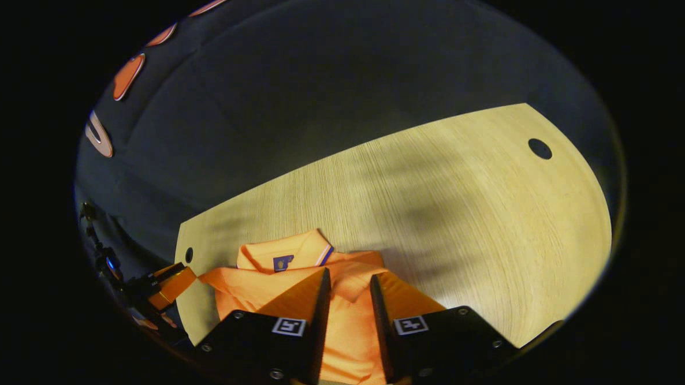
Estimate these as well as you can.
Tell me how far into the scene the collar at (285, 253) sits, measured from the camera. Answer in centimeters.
approx. 23.6 centimeters

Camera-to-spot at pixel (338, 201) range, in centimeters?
approx. 26.2 centimeters

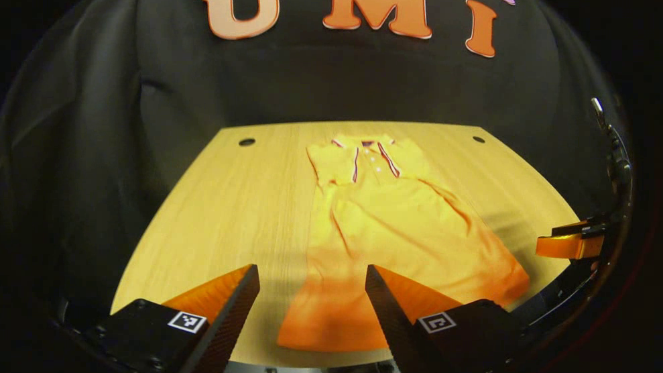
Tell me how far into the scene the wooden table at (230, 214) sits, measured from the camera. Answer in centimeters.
approx. 34.7 centimeters

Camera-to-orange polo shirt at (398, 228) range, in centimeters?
approx. 32.6 centimeters

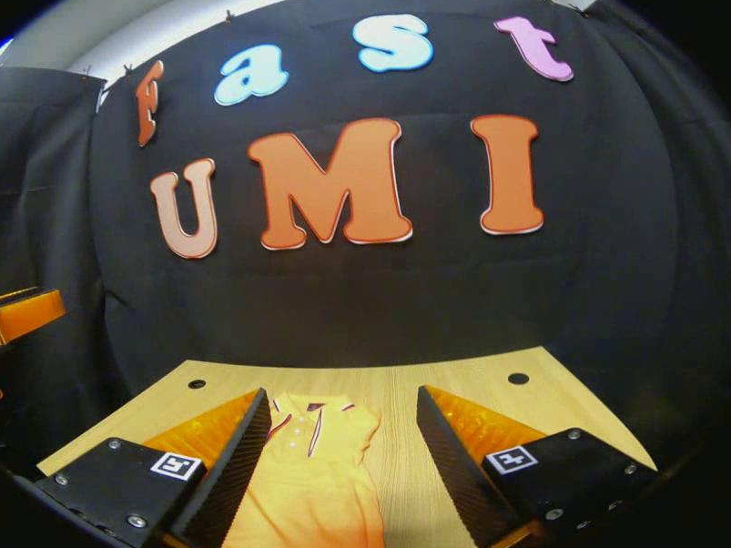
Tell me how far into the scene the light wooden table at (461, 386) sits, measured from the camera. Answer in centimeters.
approx. 57.7 centimeters

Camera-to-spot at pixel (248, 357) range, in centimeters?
approx. 76.0 centimeters

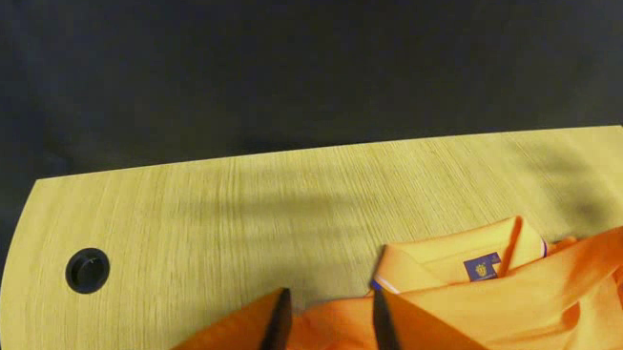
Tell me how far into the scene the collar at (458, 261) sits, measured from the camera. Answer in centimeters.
approx. 25.2 centimeters

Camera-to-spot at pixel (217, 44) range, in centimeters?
approx. 20.1 centimeters

